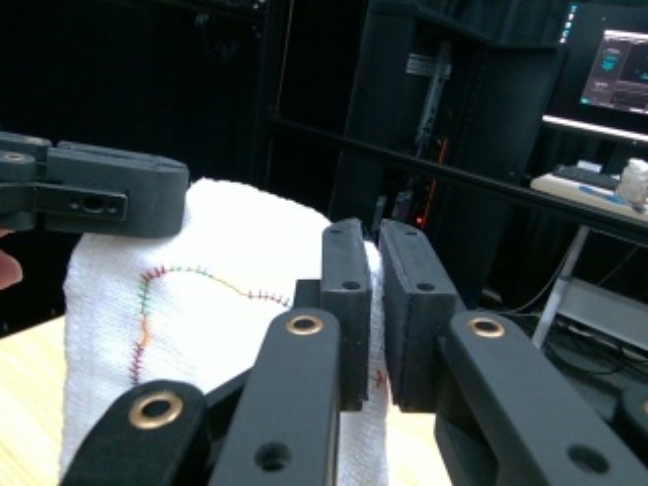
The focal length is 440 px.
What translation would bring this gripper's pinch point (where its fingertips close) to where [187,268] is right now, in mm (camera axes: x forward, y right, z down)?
(29, -55, 2)

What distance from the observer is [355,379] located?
79 mm

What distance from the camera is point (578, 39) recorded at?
4.397 ft

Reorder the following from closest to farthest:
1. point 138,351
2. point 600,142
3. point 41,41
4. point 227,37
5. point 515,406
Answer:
1. point 515,406
2. point 138,351
3. point 41,41
4. point 227,37
5. point 600,142

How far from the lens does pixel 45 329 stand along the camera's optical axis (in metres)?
0.52

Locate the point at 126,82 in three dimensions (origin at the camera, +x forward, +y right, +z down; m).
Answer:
(1.211, -0.540, -0.441)

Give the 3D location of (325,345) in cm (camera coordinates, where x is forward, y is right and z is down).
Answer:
(6.6, 0.0, 1.5)

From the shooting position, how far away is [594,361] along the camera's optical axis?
5.722ft

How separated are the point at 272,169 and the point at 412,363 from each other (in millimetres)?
1563

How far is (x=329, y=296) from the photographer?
8.0 cm

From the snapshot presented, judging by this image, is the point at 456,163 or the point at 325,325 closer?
the point at 325,325

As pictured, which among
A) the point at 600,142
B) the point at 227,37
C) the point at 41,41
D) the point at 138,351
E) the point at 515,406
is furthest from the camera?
the point at 600,142

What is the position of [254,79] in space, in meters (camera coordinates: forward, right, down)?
(1.429, -0.225, -0.528)

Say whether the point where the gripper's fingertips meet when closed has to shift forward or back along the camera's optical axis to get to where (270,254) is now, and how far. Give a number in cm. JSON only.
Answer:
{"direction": "forward", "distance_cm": 3.2}

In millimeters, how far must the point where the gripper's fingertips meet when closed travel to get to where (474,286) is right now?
1631

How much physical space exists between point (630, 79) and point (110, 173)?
1596mm

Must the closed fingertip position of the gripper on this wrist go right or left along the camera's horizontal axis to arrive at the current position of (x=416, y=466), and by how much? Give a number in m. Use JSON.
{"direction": "right", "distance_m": 0.075}

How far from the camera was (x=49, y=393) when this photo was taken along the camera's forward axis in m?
0.43

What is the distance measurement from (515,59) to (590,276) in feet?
2.92

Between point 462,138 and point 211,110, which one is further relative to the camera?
point 462,138

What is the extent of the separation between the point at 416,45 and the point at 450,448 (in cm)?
196.5

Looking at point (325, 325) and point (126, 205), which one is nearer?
point (325, 325)

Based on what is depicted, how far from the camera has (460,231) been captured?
1.85 meters

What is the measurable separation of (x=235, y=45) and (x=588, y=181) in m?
1.14

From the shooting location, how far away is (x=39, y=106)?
107.8 cm

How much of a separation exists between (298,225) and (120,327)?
2.55 inches

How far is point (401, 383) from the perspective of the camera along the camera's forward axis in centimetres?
8.0
